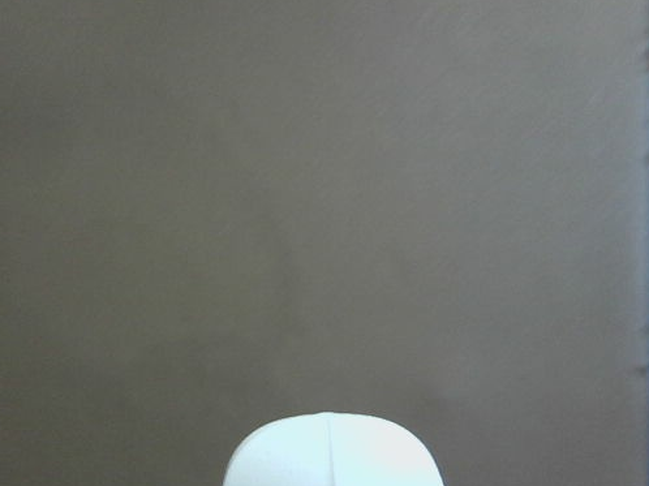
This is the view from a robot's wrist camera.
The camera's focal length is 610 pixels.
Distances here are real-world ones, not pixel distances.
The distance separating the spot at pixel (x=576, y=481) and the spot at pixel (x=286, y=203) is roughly 15 centimetres.
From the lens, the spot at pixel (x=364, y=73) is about 24 centimetres away.
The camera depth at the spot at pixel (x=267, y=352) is 22 centimetres.
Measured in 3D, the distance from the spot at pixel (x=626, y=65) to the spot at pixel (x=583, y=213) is 7 centimetres.
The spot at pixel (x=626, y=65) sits 25 centimetres from the camera.
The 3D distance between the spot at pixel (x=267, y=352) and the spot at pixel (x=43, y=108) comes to 12 centimetres.
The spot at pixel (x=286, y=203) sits 23 centimetres from the camera.
